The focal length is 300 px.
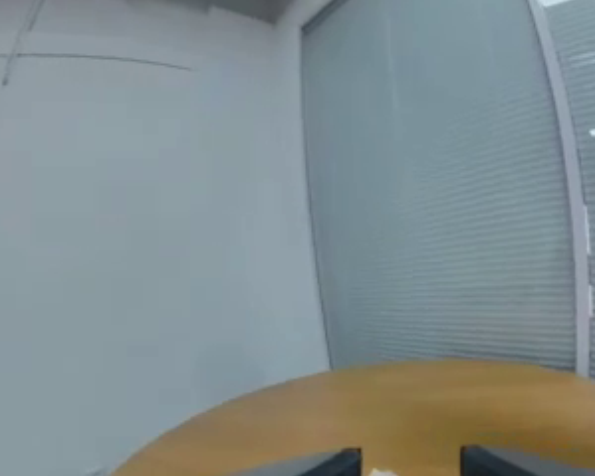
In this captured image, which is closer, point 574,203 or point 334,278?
point 574,203

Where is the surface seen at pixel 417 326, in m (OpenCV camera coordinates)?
(0.405, 0.303, 0.947)

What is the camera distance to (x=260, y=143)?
1797mm

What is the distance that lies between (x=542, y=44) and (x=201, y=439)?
1288 mm

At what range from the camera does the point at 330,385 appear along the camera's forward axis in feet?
2.425

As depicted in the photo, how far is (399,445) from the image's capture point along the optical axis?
38.5 cm

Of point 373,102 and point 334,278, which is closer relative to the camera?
point 373,102

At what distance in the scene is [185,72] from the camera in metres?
1.636

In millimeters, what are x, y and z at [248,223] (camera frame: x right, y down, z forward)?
(-255, -79, 1675)

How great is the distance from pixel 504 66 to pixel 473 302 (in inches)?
29.09

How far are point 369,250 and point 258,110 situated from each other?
3.790ft

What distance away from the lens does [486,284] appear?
735 millimetres

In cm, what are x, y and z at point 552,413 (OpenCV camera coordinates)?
(41.6, 29.4, 32.1)

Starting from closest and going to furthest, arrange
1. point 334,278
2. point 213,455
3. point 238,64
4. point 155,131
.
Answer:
point 213,455 → point 334,278 → point 155,131 → point 238,64

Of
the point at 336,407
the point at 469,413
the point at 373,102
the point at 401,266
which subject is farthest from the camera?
the point at 373,102

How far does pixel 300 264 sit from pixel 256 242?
291mm

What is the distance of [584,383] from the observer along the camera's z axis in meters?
0.366

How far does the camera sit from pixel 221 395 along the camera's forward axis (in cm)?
140.1

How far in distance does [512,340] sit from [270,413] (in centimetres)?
68.1

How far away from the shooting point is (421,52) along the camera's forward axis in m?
0.985

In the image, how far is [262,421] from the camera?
595 millimetres

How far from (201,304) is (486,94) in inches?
56.58

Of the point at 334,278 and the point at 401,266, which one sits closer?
the point at 401,266
